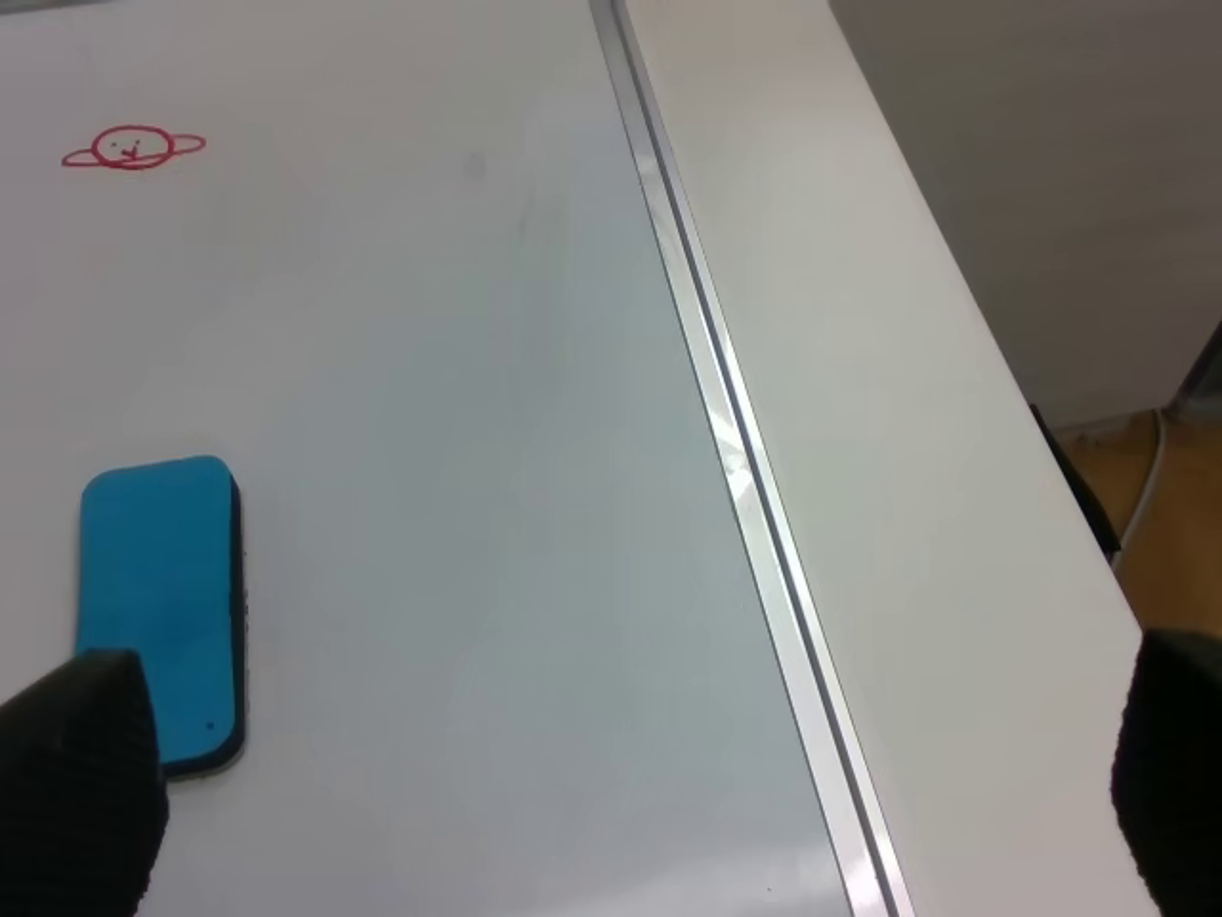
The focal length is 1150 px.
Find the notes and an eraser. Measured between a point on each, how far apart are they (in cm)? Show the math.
Notes: at (128, 149), depth ≈ 58.1 cm
Eraser: at (165, 612), depth ≈ 39.9 cm
Offset across the image ≈ 22.6 cm
Depth offset = 58.1 - 39.9 = 18.2 cm
Total distance = √(offset across the image² + depth offset²) = √(22.6² + 18.2²) = 29.0 cm
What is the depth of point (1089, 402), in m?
0.989
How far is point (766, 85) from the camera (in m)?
0.601
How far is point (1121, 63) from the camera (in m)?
0.699
